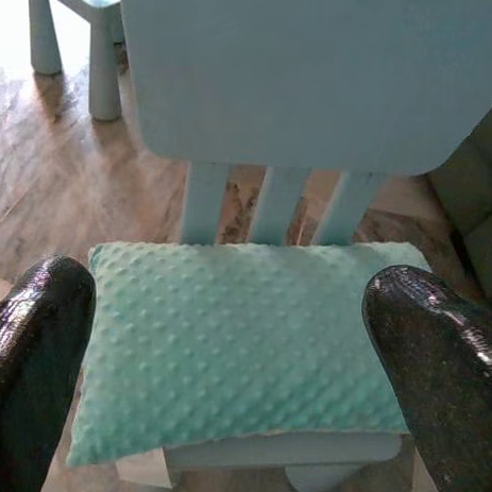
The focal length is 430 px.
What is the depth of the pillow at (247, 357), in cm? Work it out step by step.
Real size ≈ 20.9 cm
Edge pixels: (247, 433), (248, 244)
Size in pixels = √((248 − 247)² + (433 − 244)²) = 189 px
Distance from the camera = focal length × real size / size in pixels = 430 × 20.9 / 189 = 47.6 cm
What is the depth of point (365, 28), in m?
0.35
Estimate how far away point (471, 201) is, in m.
0.91
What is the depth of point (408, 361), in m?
0.08
